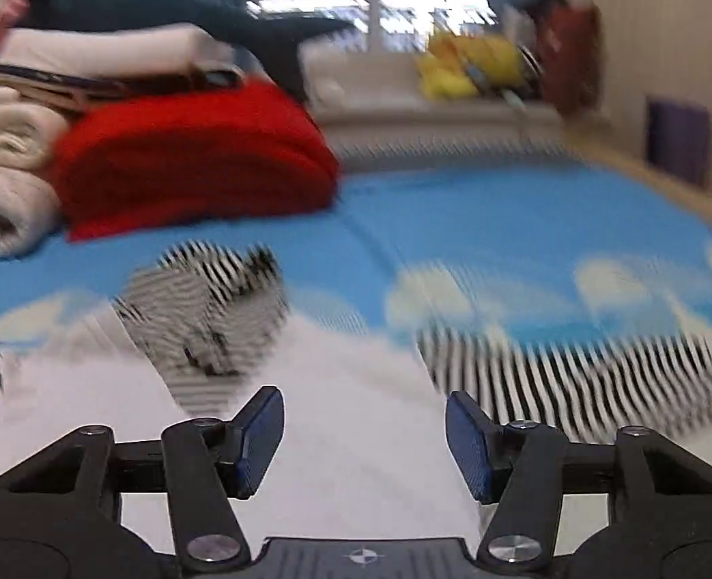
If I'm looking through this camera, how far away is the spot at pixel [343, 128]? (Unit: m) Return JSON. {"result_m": 1.454}
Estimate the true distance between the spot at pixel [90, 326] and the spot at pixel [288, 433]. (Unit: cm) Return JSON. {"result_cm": 30.3}
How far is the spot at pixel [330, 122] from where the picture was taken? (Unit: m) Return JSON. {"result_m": 1.447}
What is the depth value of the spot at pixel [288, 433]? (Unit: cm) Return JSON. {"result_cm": 46.1}
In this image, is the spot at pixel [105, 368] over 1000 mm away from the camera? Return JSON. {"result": false}
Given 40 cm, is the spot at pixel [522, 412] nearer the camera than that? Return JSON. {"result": false}
